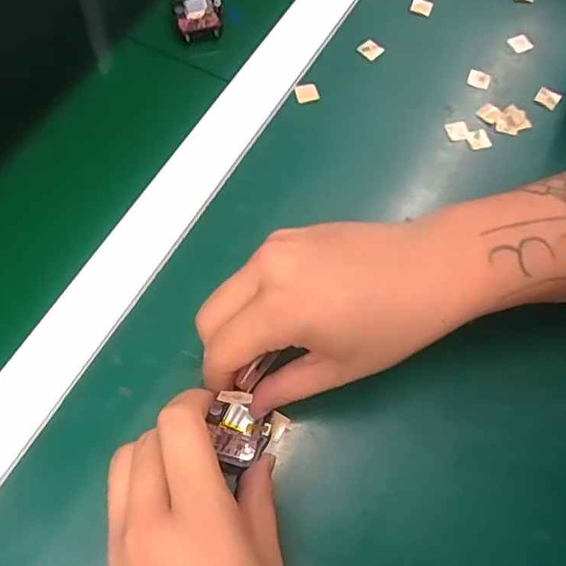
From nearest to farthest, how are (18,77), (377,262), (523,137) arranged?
(377,262)
(523,137)
(18,77)

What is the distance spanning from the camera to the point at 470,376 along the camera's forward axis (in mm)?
311

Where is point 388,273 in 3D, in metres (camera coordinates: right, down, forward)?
(0.045, -0.003, 0.236)

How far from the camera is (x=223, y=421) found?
27.9cm

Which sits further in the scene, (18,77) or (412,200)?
(18,77)

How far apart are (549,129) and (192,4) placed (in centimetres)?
28.3

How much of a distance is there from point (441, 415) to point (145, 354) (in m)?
0.176

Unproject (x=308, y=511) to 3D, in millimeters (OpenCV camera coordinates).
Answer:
(13, 123, 271)

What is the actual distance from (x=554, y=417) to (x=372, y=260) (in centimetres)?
16.0

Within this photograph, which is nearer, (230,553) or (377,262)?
(230,553)

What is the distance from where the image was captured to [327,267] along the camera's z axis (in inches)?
9.12

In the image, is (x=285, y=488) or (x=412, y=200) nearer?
(x=285, y=488)

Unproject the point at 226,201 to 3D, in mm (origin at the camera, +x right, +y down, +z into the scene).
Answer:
(-39, -52, 355)

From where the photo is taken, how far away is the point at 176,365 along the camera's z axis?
301 millimetres

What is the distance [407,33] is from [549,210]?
0.236 metres

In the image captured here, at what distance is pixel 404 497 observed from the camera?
0.282 meters

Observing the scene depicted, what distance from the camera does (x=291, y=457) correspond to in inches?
11.06

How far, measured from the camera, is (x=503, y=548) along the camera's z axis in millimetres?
276

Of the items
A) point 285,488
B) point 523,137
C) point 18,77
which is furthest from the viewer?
point 18,77

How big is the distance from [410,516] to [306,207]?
7.98 inches

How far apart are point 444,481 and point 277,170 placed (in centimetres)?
22.4

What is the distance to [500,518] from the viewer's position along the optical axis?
282 millimetres

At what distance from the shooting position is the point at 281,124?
1.277ft
